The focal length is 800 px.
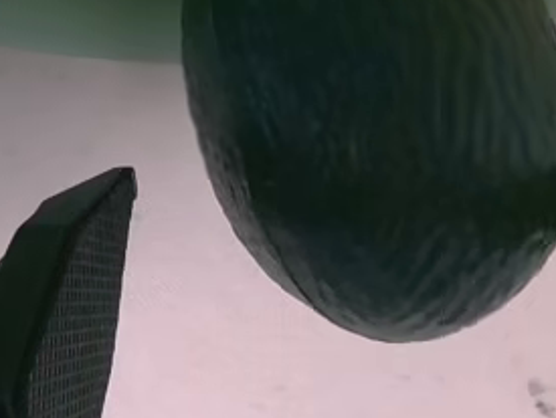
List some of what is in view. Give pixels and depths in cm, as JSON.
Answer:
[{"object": "avocado", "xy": [377, 65], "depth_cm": 9.2}]

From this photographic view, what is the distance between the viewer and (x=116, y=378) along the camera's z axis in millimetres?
180

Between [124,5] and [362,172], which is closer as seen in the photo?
[362,172]

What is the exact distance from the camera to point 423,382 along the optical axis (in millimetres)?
186

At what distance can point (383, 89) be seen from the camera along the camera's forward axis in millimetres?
92

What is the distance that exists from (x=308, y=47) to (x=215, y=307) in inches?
3.63

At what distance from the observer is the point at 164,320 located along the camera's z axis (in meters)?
0.175

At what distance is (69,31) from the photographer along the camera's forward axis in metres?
0.152

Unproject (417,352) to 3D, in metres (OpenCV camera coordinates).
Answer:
(0.032, 0.032, 0.183)

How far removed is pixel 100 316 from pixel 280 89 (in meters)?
0.041

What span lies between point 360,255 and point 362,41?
0.085ft

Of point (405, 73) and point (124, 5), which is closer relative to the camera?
point (405, 73)

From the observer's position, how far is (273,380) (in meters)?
0.183

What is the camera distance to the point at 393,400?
0.187 metres

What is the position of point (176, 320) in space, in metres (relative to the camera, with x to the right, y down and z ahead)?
(-0.022, 0.024, 0.175)

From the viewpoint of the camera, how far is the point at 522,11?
10.0 cm
